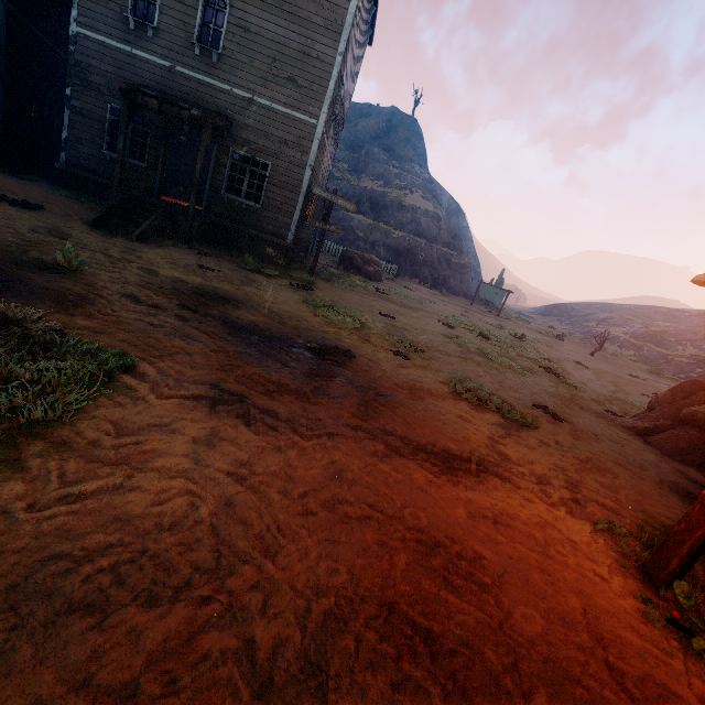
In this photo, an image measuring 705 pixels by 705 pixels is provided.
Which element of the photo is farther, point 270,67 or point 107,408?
point 270,67

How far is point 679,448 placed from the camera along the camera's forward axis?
23.5 feet

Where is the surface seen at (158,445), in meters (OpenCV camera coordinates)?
(-1.50, 0.72, 2.73)

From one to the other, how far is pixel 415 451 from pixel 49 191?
1310 centimetres

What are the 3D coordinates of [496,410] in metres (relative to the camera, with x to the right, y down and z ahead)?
(2.53, 1.02, 6.20)

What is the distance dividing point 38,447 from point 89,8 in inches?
594

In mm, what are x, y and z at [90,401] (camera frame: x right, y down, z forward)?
(-2174, 407, 2930)

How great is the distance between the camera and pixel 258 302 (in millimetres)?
7750

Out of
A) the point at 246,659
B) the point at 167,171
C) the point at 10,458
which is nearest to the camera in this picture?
the point at 246,659

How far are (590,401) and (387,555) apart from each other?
971cm

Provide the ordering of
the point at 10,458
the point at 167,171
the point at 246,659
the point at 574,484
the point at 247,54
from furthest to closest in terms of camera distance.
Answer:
the point at 167,171 > the point at 247,54 > the point at 574,484 > the point at 10,458 > the point at 246,659

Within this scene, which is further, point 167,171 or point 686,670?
point 167,171

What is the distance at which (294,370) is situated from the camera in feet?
16.3

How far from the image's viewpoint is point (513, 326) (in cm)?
2419

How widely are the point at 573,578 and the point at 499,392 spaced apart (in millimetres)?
4892

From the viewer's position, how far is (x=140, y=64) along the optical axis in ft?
36.7

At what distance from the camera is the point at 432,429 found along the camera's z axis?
15.4ft

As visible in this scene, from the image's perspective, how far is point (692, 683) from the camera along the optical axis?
232 centimetres

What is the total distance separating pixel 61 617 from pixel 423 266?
31252 millimetres

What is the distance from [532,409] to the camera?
7.18 meters

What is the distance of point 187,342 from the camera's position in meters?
4.69

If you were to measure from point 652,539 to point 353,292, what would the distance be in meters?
10.9

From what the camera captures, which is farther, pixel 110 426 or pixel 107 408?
pixel 107 408
